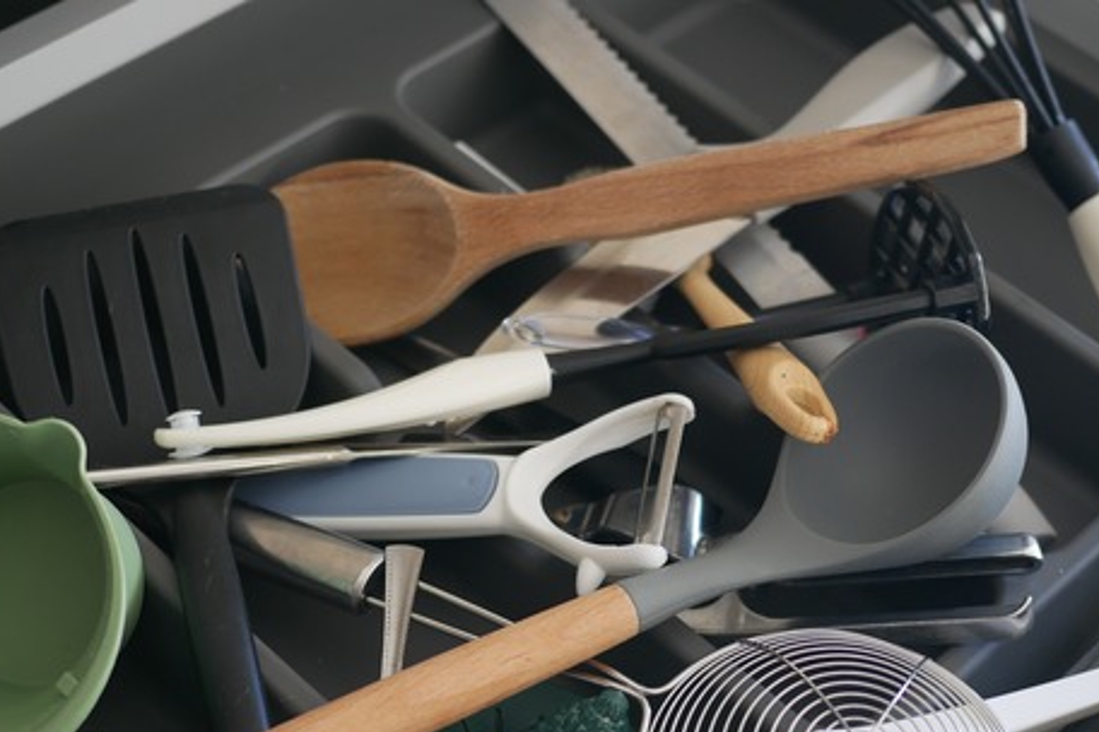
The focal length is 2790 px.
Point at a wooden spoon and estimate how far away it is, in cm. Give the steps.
Location: (456, 232)
Endpoints: (297, 261), (1020, 131)
Size in pixels = sqrt((1020 - 297)^2 + (261 - 131)^2) = 735 px
Real size ≈ 21.2 cm
Distance from the camera = focal length * real size / size in pixels = 2790 * 21.2 / 735 = 80.5 cm
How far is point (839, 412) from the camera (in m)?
0.767
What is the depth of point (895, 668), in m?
0.731
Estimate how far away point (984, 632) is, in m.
0.742
